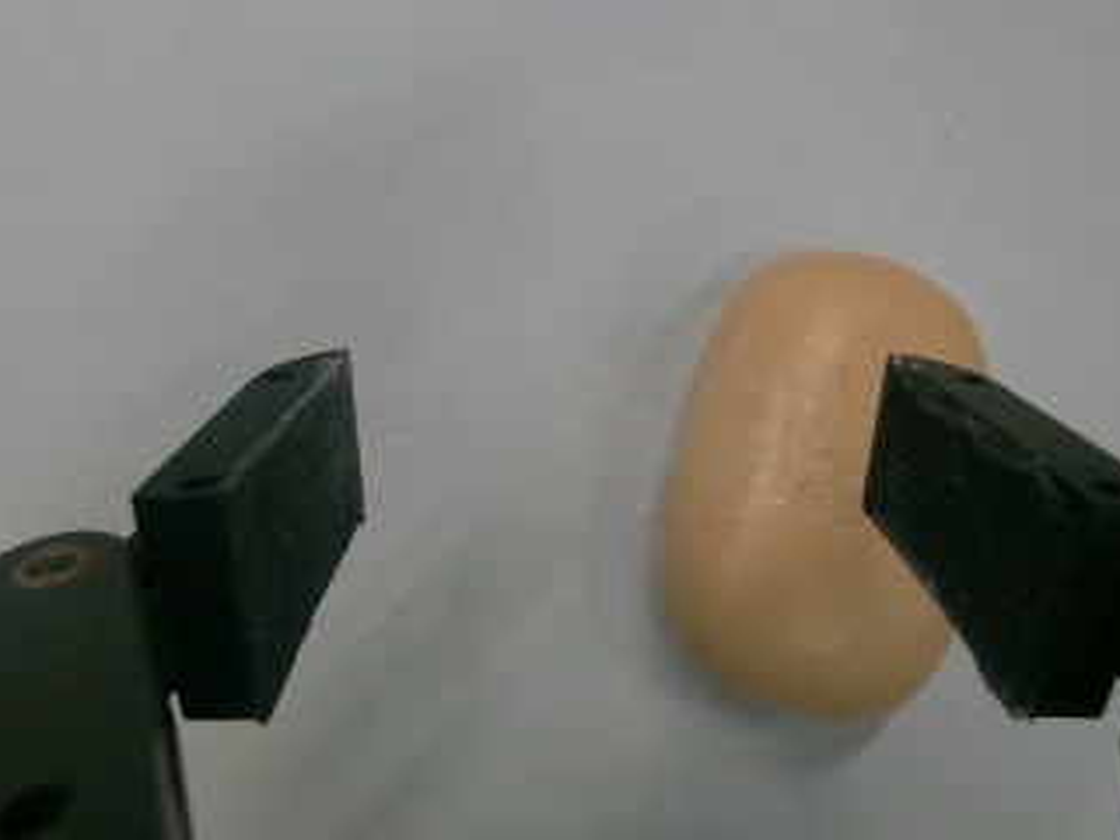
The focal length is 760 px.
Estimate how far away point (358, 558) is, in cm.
15.3
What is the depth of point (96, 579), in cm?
6.9
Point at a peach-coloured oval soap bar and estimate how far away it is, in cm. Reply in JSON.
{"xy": [806, 617], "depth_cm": 13.0}
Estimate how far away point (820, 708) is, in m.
0.131
